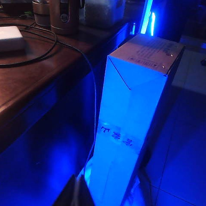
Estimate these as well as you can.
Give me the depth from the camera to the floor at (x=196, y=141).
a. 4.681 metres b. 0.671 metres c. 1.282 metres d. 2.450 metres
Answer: c. 1.282 metres
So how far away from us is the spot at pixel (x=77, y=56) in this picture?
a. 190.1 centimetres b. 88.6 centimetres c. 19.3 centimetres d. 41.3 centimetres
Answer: d. 41.3 centimetres
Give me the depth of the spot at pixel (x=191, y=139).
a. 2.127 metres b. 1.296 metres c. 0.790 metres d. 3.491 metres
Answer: b. 1.296 metres
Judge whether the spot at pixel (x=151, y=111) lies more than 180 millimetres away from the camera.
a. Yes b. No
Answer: a. Yes
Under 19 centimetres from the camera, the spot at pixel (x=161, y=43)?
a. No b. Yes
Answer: a. No
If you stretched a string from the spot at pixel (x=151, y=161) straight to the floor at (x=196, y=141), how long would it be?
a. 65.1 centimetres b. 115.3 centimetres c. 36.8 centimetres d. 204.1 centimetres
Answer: c. 36.8 centimetres
